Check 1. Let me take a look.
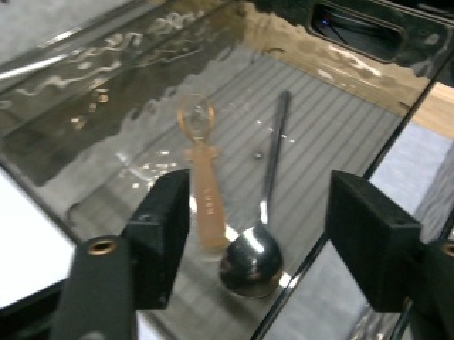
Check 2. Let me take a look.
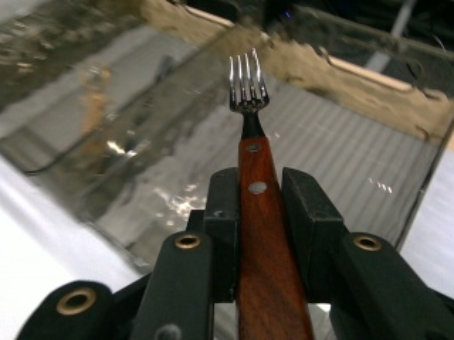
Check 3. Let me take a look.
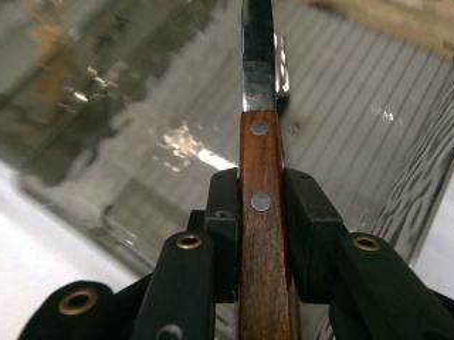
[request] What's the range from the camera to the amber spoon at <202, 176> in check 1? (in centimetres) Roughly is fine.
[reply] 23 cm
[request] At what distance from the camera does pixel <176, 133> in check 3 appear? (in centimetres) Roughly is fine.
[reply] 22 cm
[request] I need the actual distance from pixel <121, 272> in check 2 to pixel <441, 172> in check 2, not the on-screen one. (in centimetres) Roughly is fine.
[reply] 27 cm
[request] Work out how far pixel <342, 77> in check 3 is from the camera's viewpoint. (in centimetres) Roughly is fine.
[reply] 23 cm
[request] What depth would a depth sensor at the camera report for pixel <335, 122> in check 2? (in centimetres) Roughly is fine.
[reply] 30 cm
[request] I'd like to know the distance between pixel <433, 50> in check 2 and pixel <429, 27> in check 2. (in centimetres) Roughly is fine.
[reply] 157 cm
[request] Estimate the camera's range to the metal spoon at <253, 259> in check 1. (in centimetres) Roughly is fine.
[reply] 17 cm
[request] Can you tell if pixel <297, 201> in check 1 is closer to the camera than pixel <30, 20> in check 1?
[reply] Yes
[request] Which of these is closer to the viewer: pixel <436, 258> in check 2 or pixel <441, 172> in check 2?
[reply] Pixel <436, 258> in check 2
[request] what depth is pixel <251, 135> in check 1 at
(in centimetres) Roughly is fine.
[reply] 25 cm
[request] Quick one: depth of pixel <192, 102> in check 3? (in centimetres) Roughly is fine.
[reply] 23 cm
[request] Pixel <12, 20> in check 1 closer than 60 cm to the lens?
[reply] Yes
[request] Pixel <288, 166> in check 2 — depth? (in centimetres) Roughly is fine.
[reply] 27 cm
